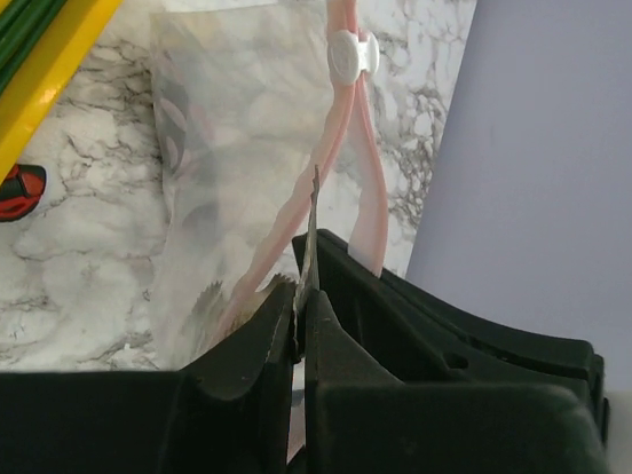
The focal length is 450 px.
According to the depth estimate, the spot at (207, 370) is 7.8cm from the camera.
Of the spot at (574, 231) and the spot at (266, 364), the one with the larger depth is the spot at (574, 231).
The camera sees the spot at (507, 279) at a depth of 71.8cm.
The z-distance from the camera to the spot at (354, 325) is 18.4cm.
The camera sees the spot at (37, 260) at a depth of 34.7cm.
